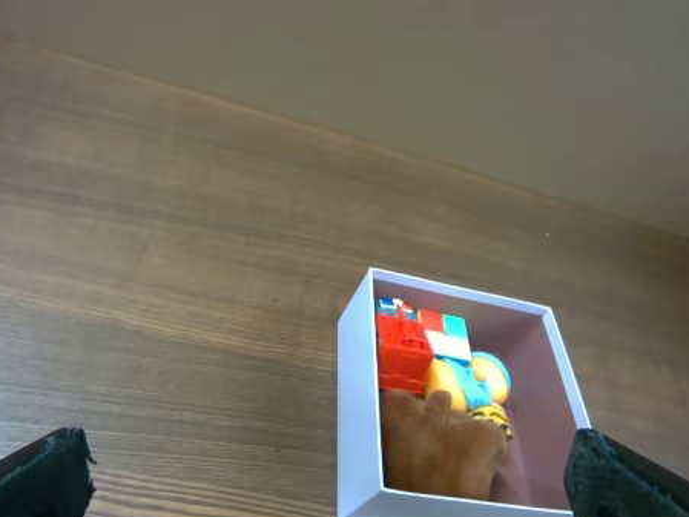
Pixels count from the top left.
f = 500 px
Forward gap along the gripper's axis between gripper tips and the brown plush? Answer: 8.0 in
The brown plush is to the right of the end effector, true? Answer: yes
